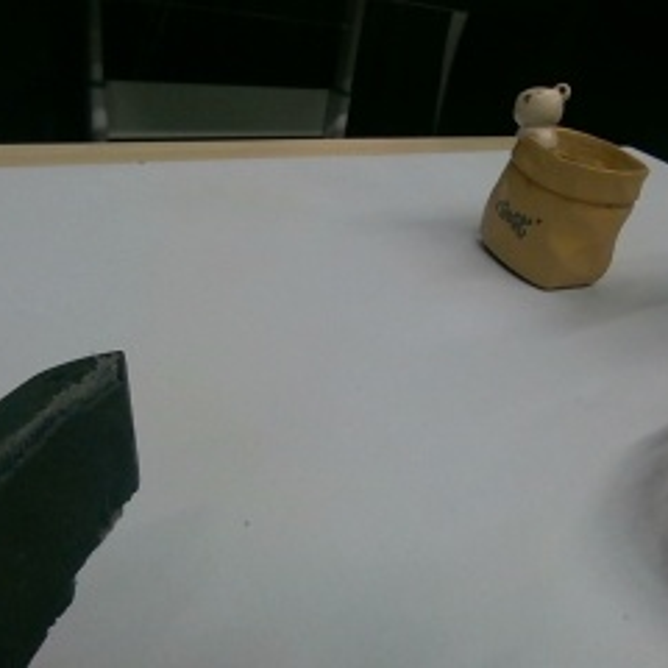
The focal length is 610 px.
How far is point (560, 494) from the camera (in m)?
0.226
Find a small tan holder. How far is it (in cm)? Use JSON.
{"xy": [566, 190], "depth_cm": 33.0}
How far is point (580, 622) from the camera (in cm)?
18.3
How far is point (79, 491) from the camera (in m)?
0.068
